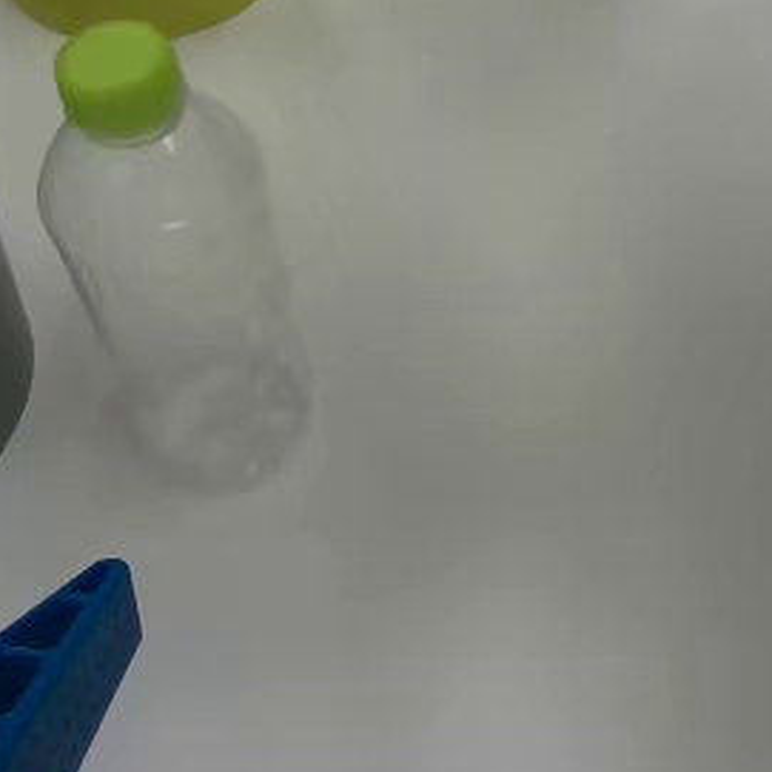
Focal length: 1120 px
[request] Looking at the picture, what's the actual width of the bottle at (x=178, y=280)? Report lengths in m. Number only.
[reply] 0.06
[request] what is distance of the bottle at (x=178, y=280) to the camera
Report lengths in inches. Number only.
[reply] 13
